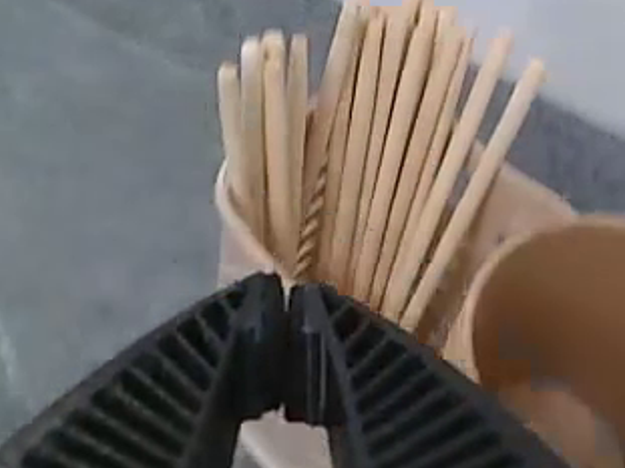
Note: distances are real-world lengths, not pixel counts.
The vector from point [67, 280] to point [125, 258] has a length of 2.5cm.
Point [125, 258] appears at a camera distance of 39.7cm.
Point [67, 280] appears at a camera distance of 38.8cm.
Comparing point [195, 181] and point [412, 392], the more distant object is point [195, 181].
When point [73, 292] and point [187, 374] are compared by camera distance, the farther is point [73, 292].
Point [73, 292] and point [412, 392] are 30.3cm apart.
